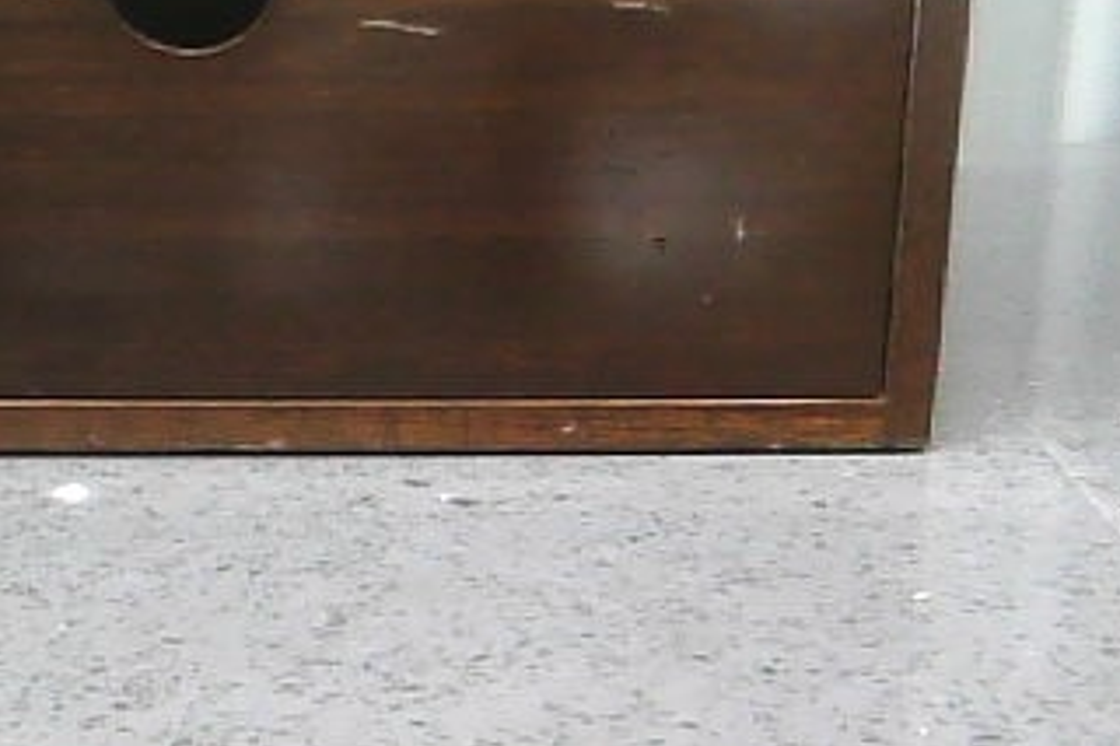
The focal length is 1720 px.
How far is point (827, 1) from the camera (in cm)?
38.1
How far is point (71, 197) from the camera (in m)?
0.397
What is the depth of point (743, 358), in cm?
41.1
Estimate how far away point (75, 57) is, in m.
0.386
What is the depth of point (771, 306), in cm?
40.6
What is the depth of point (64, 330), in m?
0.408
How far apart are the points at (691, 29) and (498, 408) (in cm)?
9.7
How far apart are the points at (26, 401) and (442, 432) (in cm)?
10.0
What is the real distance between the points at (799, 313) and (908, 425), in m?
0.038
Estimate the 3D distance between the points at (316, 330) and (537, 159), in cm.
6.6
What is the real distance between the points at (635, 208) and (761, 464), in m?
0.068
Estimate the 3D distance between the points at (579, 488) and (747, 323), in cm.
5.7
